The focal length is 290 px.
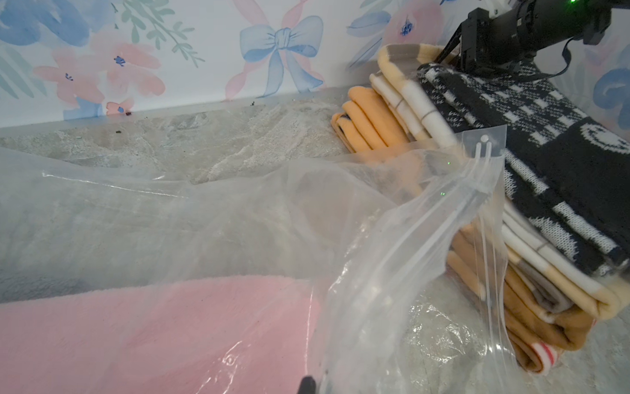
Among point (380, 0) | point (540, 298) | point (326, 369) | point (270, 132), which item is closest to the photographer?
point (326, 369)

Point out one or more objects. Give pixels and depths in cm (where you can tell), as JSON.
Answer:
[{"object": "black-and-white blanket", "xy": [578, 177], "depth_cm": 32.1}, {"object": "folded pink blanket", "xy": [90, 364]}]

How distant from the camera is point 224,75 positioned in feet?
1.596

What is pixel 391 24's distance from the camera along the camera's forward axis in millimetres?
560

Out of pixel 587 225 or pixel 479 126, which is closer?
pixel 587 225

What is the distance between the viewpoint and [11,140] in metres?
0.375

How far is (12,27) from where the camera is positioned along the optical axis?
0.347m

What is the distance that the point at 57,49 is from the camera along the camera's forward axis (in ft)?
1.238

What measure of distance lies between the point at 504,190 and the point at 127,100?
0.535 m

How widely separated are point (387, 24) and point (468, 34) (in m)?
0.185

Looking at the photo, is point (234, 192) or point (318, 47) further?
point (318, 47)

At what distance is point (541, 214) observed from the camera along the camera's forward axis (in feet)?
1.032

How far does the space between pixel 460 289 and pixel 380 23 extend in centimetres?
45.2

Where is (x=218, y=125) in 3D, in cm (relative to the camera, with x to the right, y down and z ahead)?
(-14.8, -10.1, 45.4)

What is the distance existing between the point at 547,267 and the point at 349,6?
0.457m

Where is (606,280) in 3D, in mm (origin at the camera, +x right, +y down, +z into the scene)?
(287, 77, 273)

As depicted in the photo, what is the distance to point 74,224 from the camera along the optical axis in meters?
0.321

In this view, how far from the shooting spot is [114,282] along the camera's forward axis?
0.291m
